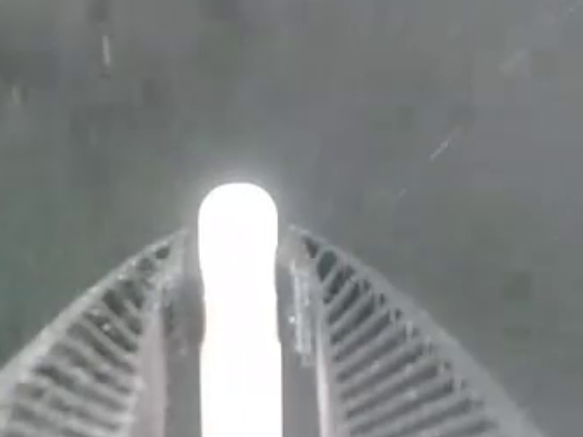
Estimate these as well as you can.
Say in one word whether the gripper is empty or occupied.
Occupied
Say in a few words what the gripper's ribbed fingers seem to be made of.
Flexible plastic or rubber
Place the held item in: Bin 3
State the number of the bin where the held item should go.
Bin 3
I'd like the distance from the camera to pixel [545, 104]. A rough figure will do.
0.23 m.
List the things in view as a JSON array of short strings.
["white rounded-end object", "left ribbed gripper finger", "right ribbed gripper finger", "dark grey surface"]
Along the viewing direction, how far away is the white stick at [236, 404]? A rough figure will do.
0.14 m.
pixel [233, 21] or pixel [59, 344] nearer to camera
Pixel [59, 344].
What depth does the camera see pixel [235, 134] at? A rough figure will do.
0.21 m.
